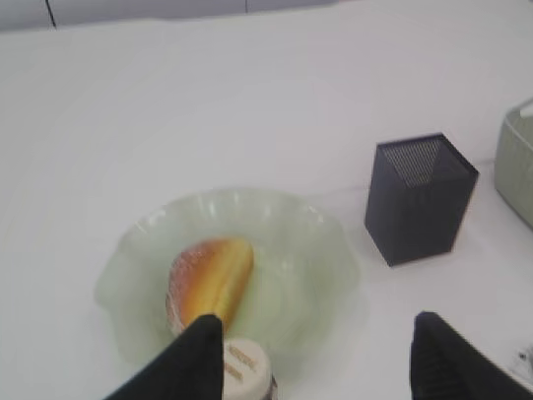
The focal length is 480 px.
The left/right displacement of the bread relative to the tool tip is 3 inches to the left.
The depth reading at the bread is 16 inches.
